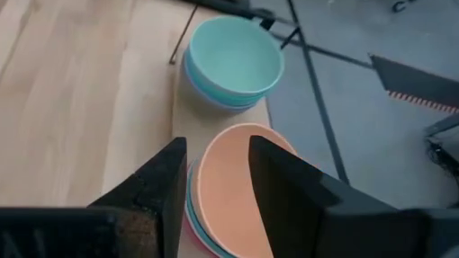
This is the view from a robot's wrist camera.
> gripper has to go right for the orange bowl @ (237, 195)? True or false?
True
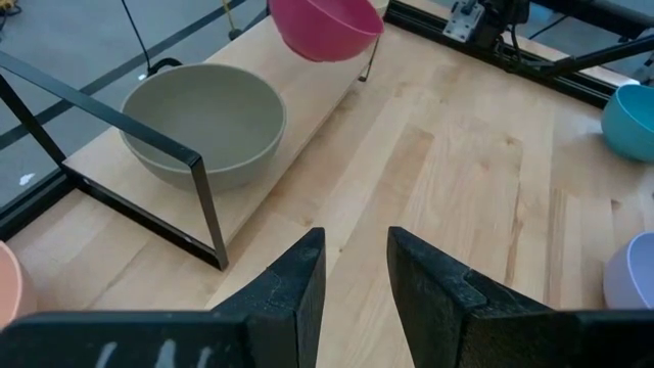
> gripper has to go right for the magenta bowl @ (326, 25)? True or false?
False
